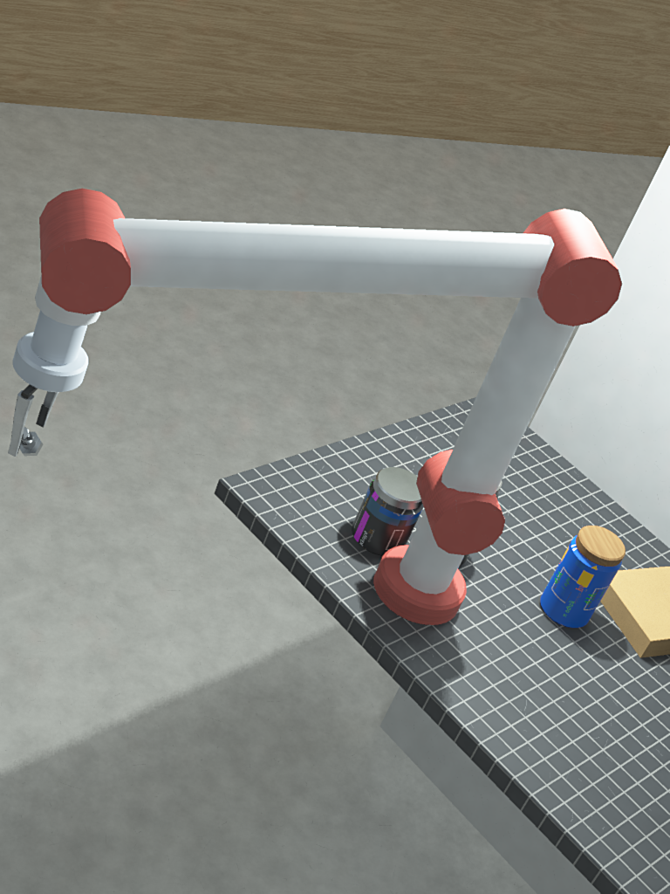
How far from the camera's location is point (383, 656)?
6.024ft

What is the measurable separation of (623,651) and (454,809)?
1.09 m

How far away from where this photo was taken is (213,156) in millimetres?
4819

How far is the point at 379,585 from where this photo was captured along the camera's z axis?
6.216 feet

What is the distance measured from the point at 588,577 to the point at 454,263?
542 millimetres

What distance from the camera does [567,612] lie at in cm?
195.2

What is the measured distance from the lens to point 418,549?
185.8cm

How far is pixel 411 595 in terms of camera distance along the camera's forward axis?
73.53 inches

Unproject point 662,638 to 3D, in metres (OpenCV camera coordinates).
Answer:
(0.436, 0.255, 1.963)

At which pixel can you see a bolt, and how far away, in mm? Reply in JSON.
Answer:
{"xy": [30, 443], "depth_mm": 1653}

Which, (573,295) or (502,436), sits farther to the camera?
(502,436)

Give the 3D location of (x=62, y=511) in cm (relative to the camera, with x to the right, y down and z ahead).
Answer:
(-60.3, 14.2, 326.7)

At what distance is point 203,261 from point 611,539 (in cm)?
72.2

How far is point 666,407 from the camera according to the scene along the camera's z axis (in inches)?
93.93

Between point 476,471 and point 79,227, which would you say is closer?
point 79,227

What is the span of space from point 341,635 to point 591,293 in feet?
5.77

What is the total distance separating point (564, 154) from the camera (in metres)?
5.78

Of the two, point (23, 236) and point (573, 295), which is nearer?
point (573, 295)
